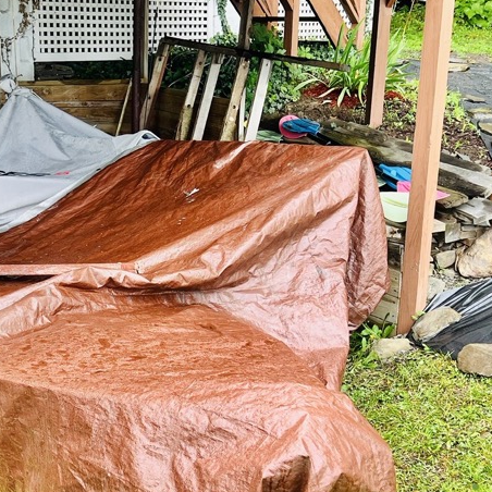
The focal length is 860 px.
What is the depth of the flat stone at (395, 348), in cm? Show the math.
Edge pixels: (371, 352), (414, 347)
Real span ≈ 26.2 cm
Span in pixels = sqrt((414 - 371)^2 + (352 - 347)^2) = 43 px
Distance = focal length * real span / span in pixels = 860 * 26.2 / 43 = 524.0 cm
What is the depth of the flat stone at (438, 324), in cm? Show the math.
Edge pixels: (412, 338), (456, 310)
Real span ≈ 31.7 cm
Span in pixels = sqrt((456 - 412)^2 + (338 - 310)^2) = 52 px
Distance = focal length * real span / span in pixels = 860 * 31.7 / 52 = 524.3 cm
